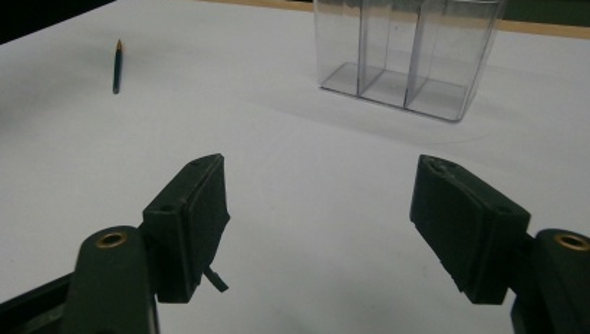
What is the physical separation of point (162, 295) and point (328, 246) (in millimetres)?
112

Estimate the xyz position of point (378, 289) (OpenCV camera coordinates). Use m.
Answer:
(0.041, 0.060, 0.153)

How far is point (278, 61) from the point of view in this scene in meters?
0.344

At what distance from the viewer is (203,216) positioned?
8.2 cm

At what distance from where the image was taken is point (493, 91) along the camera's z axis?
10.42 inches

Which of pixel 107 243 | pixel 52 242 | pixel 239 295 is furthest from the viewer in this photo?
pixel 52 242

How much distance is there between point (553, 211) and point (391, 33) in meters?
0.149

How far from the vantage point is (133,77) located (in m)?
0.351

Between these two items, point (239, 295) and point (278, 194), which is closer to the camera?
point (239, 295)

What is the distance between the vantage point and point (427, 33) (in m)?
0.206

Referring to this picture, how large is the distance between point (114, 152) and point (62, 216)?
0.064m

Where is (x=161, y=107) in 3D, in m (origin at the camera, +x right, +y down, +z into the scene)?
(-0.127, -0.056, 0.298)

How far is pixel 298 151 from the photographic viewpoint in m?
0.234

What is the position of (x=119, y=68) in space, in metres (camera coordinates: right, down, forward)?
(-0.206, -0.115, 0.366)

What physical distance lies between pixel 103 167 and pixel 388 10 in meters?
0.239

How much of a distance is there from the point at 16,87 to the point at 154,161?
25.7cm

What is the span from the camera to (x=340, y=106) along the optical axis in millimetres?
270

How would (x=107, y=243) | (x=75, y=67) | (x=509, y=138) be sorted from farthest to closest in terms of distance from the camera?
(x=75, y=67) → (x=509, y=138) → (x=107, y=243)

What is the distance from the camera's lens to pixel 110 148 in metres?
0.258

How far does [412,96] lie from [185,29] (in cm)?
35.2

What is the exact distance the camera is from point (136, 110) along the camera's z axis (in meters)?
0.299

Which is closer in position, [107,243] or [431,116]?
[107,243]

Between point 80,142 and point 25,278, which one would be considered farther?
point 80,142
